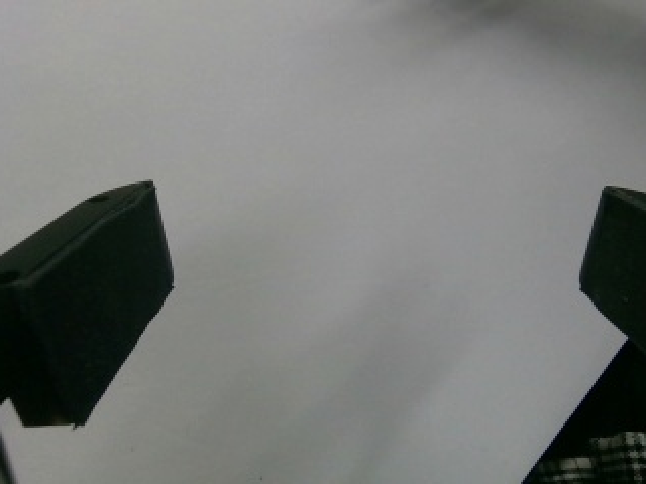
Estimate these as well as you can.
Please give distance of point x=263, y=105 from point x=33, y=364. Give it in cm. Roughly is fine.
~22 cm
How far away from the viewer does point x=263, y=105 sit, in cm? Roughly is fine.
~27 cm
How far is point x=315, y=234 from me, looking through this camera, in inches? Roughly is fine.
~8 in
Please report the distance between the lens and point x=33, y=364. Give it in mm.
~64 mm
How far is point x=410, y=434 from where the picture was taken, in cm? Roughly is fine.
~16 cm
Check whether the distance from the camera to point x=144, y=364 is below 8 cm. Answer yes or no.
No
